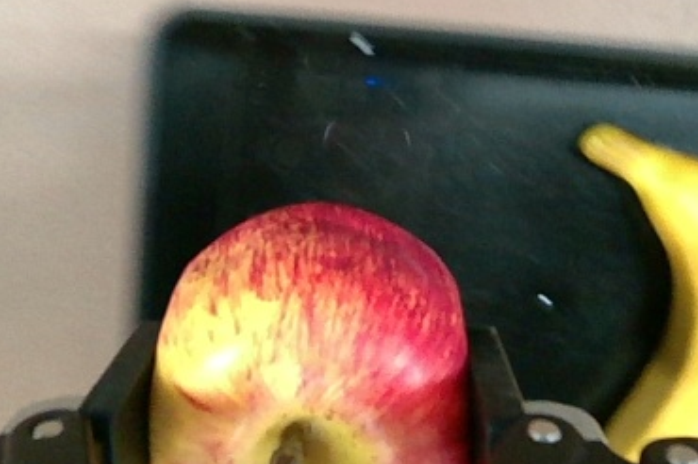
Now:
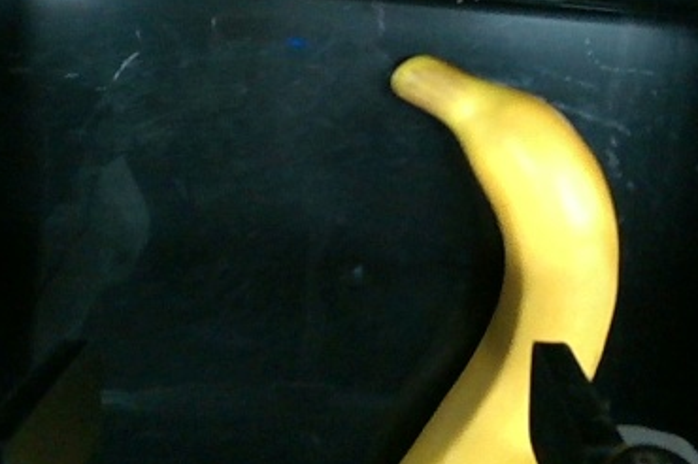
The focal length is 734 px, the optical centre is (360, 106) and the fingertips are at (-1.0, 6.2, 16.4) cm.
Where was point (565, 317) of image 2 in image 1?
out of view
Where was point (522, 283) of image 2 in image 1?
[693, 314]
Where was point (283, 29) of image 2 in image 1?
[490, 104]
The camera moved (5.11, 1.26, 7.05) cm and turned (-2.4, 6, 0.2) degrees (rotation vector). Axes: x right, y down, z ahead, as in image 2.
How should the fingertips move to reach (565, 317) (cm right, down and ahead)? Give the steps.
Same point in image 1: out of view, so can't triangulate
Depth by eye ≈ 24.1 cm
Right of the camera = (x − centre x) × depth / focal length = (565 − 360) × 24.1 / 734 = 6.7 cm
Down from the camera = (y − centre y) × depth / focal length = (317 − 106) × 24.1 / 734 = 6.9 cm
From the fingertips = (right, down, depth) − fingertips = (6.7, 6.9, 24.1) − (-1.0, 6.2, 16.4) = (7.7, 0.7, 7.7) cm
Is that point where the fingertips would close? no
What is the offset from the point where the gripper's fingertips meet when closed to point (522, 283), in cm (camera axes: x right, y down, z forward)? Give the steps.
Same point in image 1: (693, 314)
Lens distortion: small
With the camera's turn undone = (693, 314) rotated by (2.4, -6, -0.2) degrees = (602, 273)
Shift in x = 602 − 522 = 80 px
Pixels from centre = 602 − 360 = 242 px
Depth = (focal length × move right − pixels from centre × move ahead) / shift = (734 × 5.11 − 242 × 7.05) / 80 = (3750.74 − 1706.1) / 80 = 2044.64 / 80 = 25.6 cm
Right of the camera = (x − centre x) × depth / focal length = (522 − 360) × 25.6 / 734 = 5.7 cm
Down from the camera = (y − centre y) × depth / focal length = (283 − 106) × 25.6 / 734 = 6.2 cm
From the fingertips = (right, down, depth) − fingertips = (5.7, 6.2, 25.6) − (-1.0, 6.2, 16.4) = (6.7, 0.0, 9.2) cm
Is that point where the fingertips would close? no
